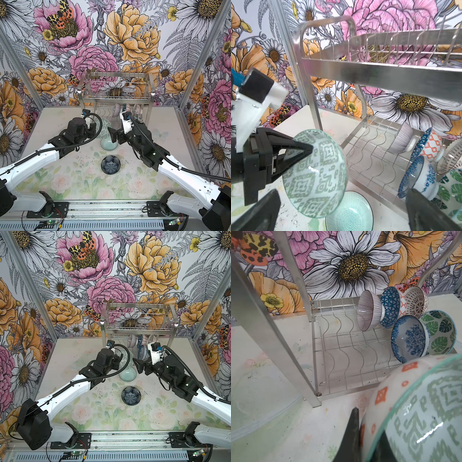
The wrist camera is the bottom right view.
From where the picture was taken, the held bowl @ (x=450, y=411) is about 10.9 centimeters away.
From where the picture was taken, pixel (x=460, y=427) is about 10.5 centimeters away.
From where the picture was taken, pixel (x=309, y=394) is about 25.4 centimeters away.
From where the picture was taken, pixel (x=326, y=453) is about 27.6 centimeters away.
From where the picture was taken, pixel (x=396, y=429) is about 11.5 centimeters away.
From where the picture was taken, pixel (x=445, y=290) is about 59.7 centimeters away.
